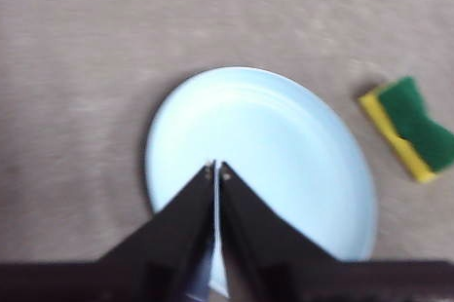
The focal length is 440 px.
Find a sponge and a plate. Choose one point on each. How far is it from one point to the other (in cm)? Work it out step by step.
Sponge: pixel (414, 127), depth ≈ 45.8 cm
Plate: pixel (278, 156), depth ≈ 39.3 cm
Difference across the image ≈ 15.1 cm
Depth difference = 45.8 − 39.3 = 6.5 cm
Straight-line distance = √(difference across the image² + depth difference²) = √(15.1² + 6.5²) = 16.4 cm
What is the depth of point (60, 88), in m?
0.350
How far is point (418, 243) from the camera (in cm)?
41.4
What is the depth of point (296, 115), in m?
0.419
